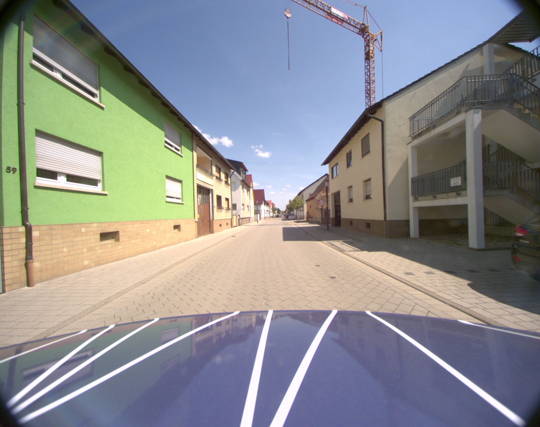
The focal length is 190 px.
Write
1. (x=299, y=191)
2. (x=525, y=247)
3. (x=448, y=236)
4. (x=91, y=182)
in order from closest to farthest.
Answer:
(x=525, y=247), (x=91, y=182), (x=448, y=236), (x=299, y=191)

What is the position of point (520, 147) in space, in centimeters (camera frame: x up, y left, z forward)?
(260, -955, 726)

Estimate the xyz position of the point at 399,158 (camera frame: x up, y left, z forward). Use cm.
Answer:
(295, -663, 979)

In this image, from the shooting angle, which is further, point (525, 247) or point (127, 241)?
point (127, 241)

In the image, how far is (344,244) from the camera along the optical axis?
9364 millimetres

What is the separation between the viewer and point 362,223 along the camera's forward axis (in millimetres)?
13185

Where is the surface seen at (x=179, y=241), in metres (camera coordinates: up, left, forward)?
(-1.48, 5.27, 10.87)

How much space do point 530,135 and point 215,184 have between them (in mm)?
17842

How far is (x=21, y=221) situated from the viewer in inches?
166

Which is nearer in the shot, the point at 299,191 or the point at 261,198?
the point at 299,191

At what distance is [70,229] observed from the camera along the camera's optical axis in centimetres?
524

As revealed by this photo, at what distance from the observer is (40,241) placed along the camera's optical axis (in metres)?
4.58

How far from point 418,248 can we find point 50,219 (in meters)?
11.8

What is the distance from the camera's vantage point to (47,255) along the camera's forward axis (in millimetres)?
4699

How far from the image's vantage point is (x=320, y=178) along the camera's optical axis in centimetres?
4540

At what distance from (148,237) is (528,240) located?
1111 centimetres

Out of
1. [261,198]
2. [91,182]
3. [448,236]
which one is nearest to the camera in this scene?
[91,182]

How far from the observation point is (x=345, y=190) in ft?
53.4

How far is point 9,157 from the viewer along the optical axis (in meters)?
4.13

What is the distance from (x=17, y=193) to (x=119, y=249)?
3.15 m

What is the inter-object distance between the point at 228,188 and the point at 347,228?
13.4m

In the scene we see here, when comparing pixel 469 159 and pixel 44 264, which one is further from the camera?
pixel 469 159

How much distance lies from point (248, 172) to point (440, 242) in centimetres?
3156
